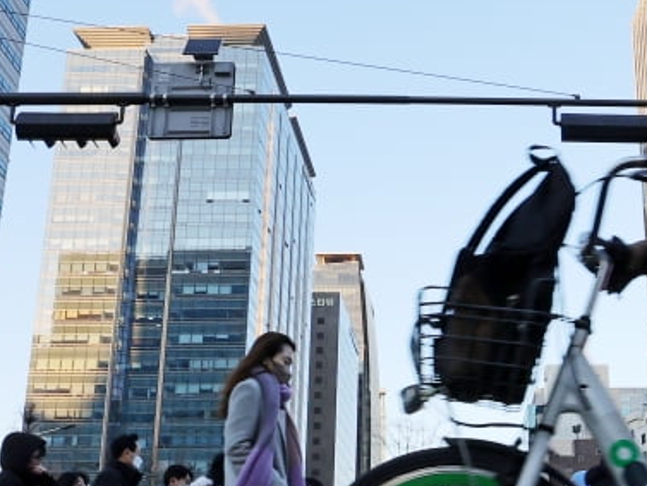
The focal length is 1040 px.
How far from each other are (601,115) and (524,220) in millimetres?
8044

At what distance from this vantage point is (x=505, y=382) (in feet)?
7.26

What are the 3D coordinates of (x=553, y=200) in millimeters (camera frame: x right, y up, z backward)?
(509, 93, -2257)

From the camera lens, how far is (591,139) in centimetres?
987

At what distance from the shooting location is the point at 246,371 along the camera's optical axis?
16.5 feet

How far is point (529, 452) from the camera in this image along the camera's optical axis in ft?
7.42

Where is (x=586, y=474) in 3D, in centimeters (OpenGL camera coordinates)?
(107, -94, -410)

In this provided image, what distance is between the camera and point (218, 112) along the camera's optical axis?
1039 cm

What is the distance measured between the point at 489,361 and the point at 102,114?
8.41 meters

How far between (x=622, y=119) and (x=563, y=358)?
313 inches

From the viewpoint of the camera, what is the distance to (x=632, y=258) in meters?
2.44

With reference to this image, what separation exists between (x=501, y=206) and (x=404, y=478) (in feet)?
2.10

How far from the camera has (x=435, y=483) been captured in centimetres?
228

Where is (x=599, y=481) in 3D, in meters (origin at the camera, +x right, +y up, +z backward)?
(1.16, -0.99, -4.21)

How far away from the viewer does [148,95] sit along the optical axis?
406 inches

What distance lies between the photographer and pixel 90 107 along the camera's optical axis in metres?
10.5
